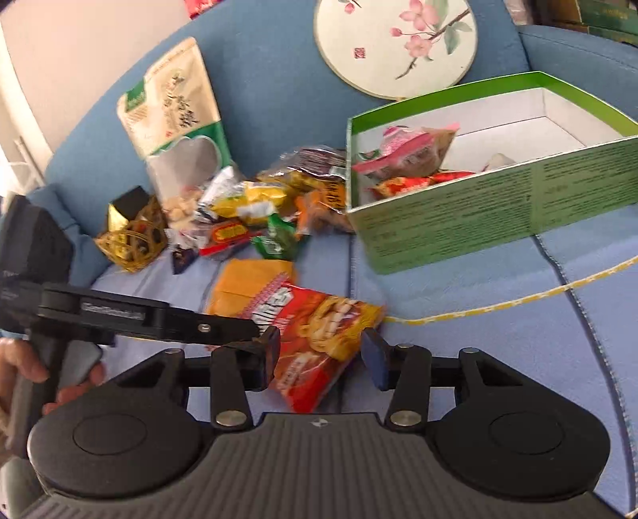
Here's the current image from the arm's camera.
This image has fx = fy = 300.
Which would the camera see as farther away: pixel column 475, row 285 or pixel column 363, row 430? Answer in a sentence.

In this photo, of pixel column 475, row 285 and pixel column 363, row 430, the more distant one is pixel column 475, row 285.

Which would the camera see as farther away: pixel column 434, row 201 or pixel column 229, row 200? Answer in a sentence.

In this photo, of pixel column 434, row 201 and pixel column 229, row 200, the more distant one is pixel column 229, row 200.

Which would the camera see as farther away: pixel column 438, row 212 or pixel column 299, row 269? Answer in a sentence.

In this photo, of pixel column 438, row 212 and pixel column 299, row 269, the more distant one is pixel column 299, row 269.

